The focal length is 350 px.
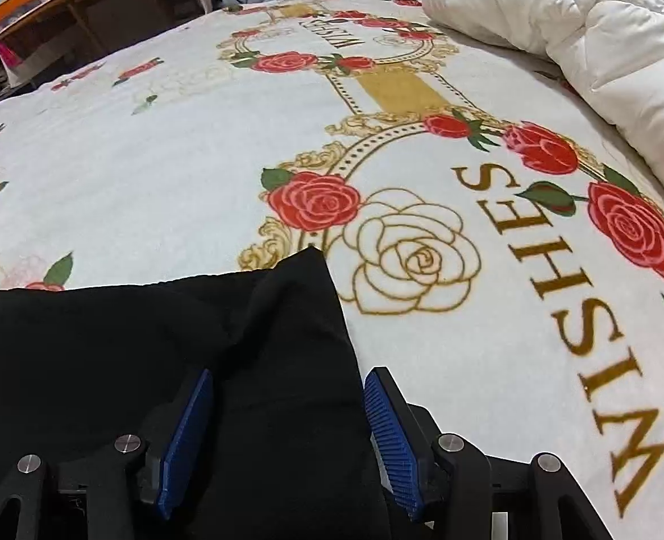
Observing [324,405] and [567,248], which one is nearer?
[324,405]

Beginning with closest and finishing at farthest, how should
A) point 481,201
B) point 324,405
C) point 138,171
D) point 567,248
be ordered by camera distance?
1. point 324,405
2. point 567,248
3. point 481,201
4. point 138,171

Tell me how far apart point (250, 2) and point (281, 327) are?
145.4 centimetres

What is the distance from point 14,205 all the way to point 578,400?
548 mm

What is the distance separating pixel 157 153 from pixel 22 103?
34.60 inches

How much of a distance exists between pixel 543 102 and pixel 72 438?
0.54 metres

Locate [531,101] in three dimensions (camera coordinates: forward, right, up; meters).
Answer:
(0.345, 0.252, 0.208)

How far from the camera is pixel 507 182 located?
0.25 metres

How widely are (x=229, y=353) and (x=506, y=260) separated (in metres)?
0.17

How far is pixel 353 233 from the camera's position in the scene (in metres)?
0.22

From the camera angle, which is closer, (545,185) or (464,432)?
(464,432)

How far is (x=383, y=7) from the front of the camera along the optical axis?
67.7 cm

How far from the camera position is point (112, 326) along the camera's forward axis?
14.8cm

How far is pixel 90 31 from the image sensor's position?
0.96 meters

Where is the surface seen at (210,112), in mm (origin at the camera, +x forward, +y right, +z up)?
(341, -127, 175)

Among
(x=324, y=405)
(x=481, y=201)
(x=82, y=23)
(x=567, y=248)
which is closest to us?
(x=324, y=405)

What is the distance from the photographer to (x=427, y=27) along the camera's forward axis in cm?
54.0

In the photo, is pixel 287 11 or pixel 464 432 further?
pixel 287 11

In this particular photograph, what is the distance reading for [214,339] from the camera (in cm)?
14.9

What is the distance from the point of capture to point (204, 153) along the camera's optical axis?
289mm

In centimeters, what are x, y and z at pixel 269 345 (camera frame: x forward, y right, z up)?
(15.3, -2.8, -3.4)

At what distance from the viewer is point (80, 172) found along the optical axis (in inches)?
11.88

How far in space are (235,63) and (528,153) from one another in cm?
41.3
